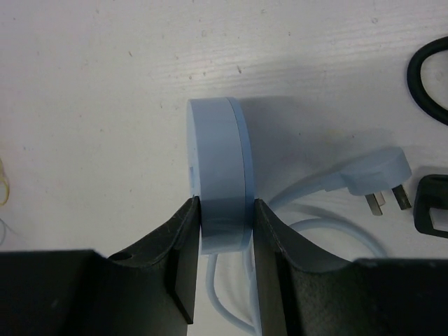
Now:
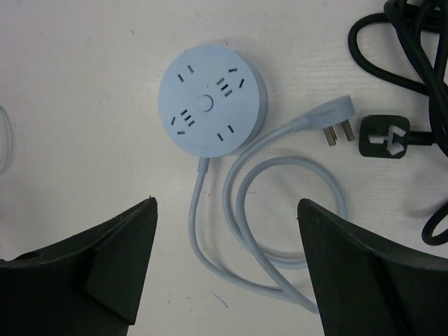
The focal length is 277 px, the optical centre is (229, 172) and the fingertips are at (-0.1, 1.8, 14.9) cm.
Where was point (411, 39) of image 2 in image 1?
out of view
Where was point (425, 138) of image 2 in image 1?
out of view
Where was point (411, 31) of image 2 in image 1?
out of view
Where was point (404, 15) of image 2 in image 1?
out of view
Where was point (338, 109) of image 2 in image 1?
[387, 171]
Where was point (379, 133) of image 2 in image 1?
[445, 207]
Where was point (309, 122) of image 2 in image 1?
[346, 184]
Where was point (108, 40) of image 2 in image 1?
[105, 62]
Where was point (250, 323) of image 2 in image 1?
out of view
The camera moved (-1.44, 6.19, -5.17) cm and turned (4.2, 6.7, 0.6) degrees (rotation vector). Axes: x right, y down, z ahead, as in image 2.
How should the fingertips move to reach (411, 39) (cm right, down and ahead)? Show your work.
Match in image 1: out of view, so can't triangulate
Estimated depth ≈ 19.3 cm
Right of the camera ≈ 12.9 cm
Down from the camera ≈ -9.4 cm
Offset = (right, down, depth) - fingertips = (12.9, -9.4, 19.3) - (-0.1, 1.8, 14.9) = (13.0, -11.2, 4.4) cm
Is that point where the fingertips would close? no
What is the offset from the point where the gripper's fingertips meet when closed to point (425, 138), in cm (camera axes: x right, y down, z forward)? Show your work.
Match in image 1: out of view, so can't triangulate
Estimated depth ≈ 21.2 cm
Right of the camera ≈ 15.2 cm
Down from the camera ≈ -2.6 cm
Offset = (right, down, depth) - fingertips = (15.2, -2.6, 21.2) - (-0.1, 1.8, 14.9) = (15.3, -4.4, 6.3) cm
Is that point where the fingertips would close? no
